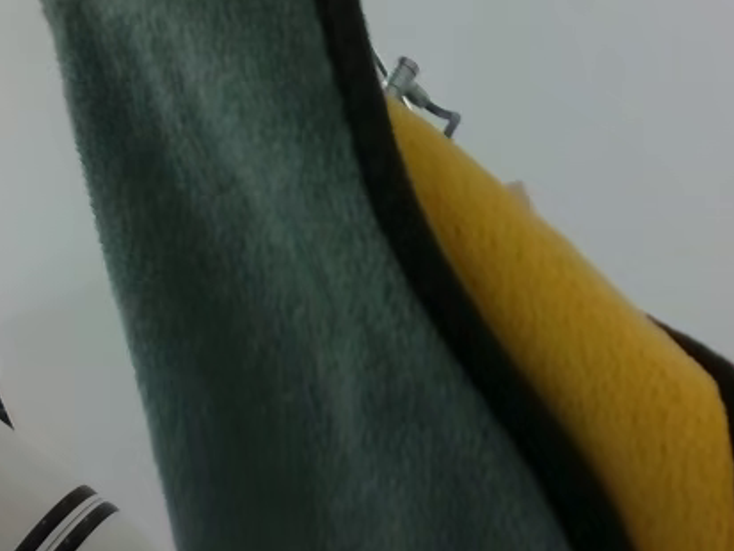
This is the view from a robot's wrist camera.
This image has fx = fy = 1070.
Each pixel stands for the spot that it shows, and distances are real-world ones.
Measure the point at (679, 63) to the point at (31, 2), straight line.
My estimate is 515 millimeters.

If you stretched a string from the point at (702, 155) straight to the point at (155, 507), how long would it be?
Somewhere around 466 millimeters.

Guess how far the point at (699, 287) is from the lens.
That's 762 millimeters.

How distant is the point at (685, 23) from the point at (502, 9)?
Somewhere around 132 millimeters.

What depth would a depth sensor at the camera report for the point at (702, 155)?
That's 781 millimeters.

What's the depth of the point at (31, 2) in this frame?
That's 883 millimeters.

